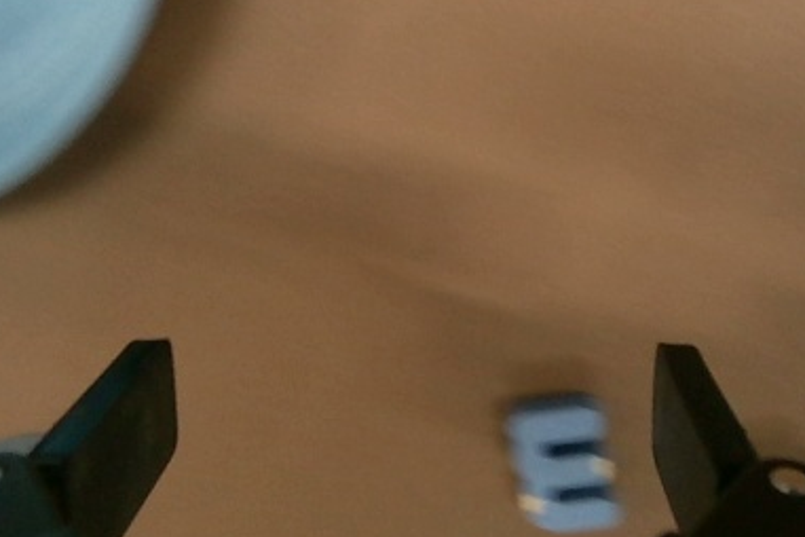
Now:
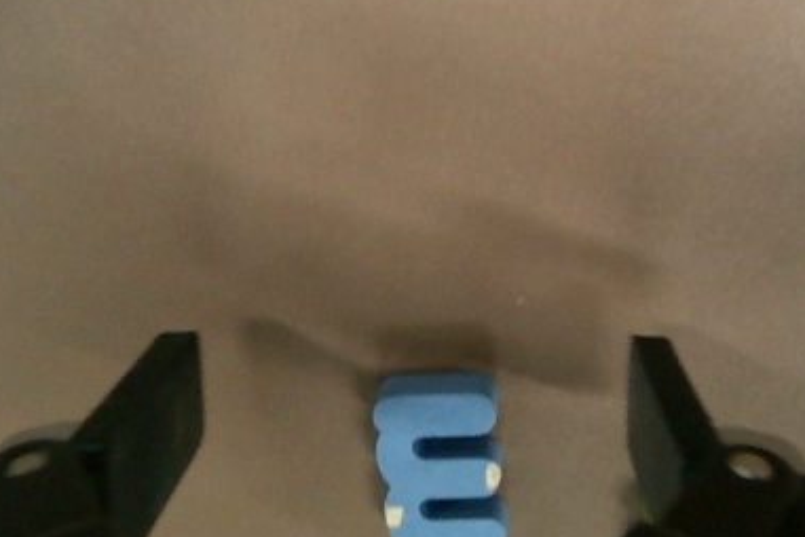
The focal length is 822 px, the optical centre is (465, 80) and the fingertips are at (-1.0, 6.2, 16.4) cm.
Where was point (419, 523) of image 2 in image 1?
[552, 507]
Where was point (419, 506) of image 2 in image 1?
[550, 494]
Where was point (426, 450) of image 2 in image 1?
[552, 452]
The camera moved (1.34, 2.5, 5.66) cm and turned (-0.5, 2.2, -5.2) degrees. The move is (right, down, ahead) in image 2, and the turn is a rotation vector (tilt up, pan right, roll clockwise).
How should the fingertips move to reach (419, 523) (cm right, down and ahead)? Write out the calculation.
In image 1: (552, 507)
Lens distortion: small
With the camera's turn undone = (552, 507) rotated by (0.5, -2.2, 5.2) degrees = (482, 502)
Parallax in x = 482 - 419 = 63 px
Pixels from centre = 482 - 465 = 17 px
Depth = (focal length × move right - pixels from centre × move ahead) / parallax = (822 × 1.34 - 17 × 5.66) / 63 = (1101.48 - 96.22) / 63 = 1005.26 / 63 = 16.0 cm
Right of the camera = (x - centre x) × depth / focal length = (419 - 465) × 16.0 / 822 = -0.9 cm
Down from the camera = (y - centre y) × depth / focal length = (523 - 80) × 16.0 / 822 = 8.6 cm
From the fingertips = (right, down, depth) - fingertips = (-0.9, 8.6, 16.0) - (-1.0, 6.2, 16.4) = (0.1, 2.4, -0.4) cm
Between the fingers? no
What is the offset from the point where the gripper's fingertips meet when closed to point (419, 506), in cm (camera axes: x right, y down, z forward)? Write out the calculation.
In image 1: (550, 494)
Lens distortion: small
With the camera's turn undone = (550, 494) rotated by (0.5, -2.2, 5.2) degrees = (481, 489)
Parallax in x = 481 - 419 = 62 px
Pixels from centre = 481 - 465 = 16 px
Depth = (focal length × move right - pixels from centre × move ahead) / parallax = (822 × 1.34 - 16 × 5.66) / 62 = (1101.48 - 90.56) / 62 = 1010.92 / 62 = 16.3 cm
Right of the camera = (x - centre x) × depth / focal length = (419 - 465) × 16.3 / 822 = -0.9 cm
Down from the camera = (y - centre y) × depth / focal length = (506 - 80) × 16.3 / 822 = 8.4 cm
From the fingertips = (right, down, depth) - fingertips = (-0.9, 8.4, 16.3) - (-1.0, 6.2, 16.4) = (0.1, 2.2, -0.1) cm
Between the fingers? no
